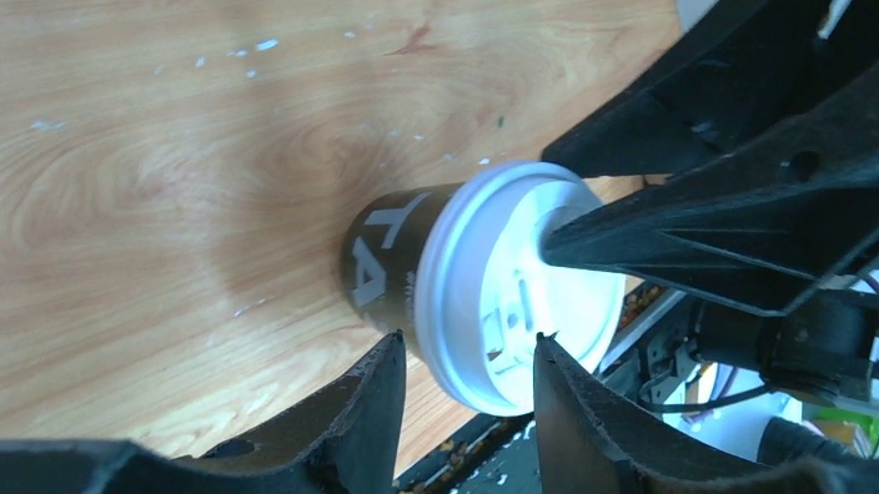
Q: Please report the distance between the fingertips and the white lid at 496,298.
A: around 0.7 in
